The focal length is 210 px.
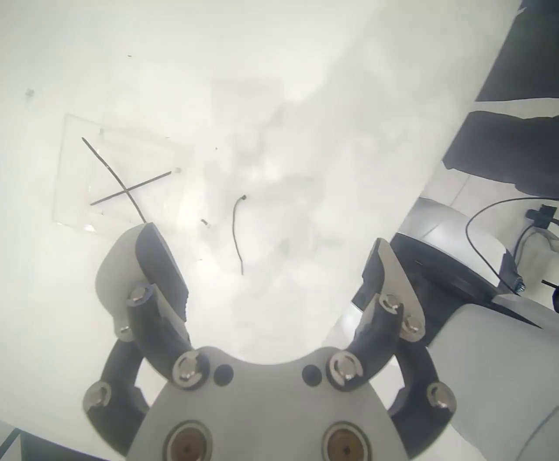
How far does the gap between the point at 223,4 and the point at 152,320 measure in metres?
0.256

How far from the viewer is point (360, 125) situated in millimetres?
215

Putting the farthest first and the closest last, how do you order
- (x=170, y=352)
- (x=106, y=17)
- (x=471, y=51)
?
(x=471, y=51)
(x=106, y=17)
(x=170, y=352)

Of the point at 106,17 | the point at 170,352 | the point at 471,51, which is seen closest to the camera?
the point at 170,352

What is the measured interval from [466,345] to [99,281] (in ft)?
1.545

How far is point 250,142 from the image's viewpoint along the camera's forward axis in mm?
208

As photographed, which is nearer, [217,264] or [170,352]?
[170,352]

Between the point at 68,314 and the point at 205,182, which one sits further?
the point at 68,314

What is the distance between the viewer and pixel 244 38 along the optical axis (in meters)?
0.183

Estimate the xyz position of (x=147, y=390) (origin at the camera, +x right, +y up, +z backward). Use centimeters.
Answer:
(-17.4, -22.4, -27.7)

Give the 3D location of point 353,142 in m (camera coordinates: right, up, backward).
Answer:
(0.086, 0.092, -0.219)

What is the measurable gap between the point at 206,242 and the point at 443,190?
1.255 m

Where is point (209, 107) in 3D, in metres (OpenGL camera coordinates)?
(-0.059, 0.117, -0.195)

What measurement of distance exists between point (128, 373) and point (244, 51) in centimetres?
24.6

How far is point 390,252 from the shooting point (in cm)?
11.0

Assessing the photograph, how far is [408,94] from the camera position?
0.694ft

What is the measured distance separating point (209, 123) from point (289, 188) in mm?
102

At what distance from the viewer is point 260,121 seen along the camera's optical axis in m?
0.203

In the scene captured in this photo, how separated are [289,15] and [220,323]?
0.335m

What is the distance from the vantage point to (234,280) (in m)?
0.247

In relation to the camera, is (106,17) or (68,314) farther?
(68,314)

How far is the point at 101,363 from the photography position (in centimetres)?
25.9

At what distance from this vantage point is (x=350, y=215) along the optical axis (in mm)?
242
